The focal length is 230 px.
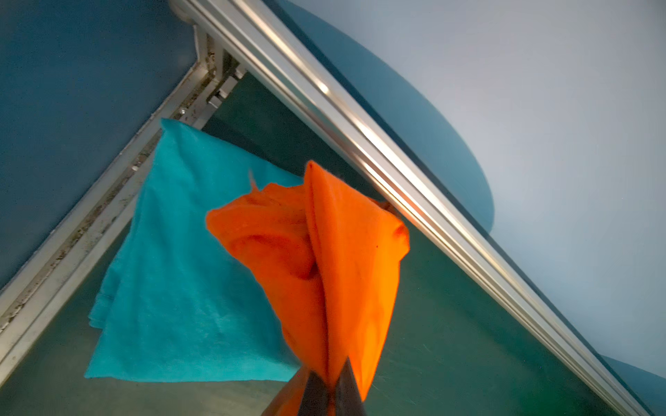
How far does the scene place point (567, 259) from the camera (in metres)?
0.281

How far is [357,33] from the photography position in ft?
0.613

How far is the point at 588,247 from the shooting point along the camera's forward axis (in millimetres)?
247

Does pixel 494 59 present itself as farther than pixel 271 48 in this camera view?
No

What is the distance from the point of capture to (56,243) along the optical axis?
0.196m

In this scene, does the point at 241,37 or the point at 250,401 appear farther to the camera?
the point at 250,401

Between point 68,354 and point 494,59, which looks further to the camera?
point 68,354

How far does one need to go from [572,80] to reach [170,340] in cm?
33.3

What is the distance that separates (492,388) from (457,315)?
6.15 inches

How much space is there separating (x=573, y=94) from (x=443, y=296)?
28.8 centimetres

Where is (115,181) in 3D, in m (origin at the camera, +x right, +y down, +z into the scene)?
(-0.199, -0.027, 0.215)

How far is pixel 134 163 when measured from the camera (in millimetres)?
221

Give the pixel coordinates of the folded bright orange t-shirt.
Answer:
(342, 259)

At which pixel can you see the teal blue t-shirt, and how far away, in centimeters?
(187, 269), 20.1 centimeters

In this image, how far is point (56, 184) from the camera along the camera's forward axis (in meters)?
0.174

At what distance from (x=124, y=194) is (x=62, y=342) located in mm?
119

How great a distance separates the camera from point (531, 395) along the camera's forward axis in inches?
17.76

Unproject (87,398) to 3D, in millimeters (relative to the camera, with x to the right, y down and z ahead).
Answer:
(-199, 142, 190)

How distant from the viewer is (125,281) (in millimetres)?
183
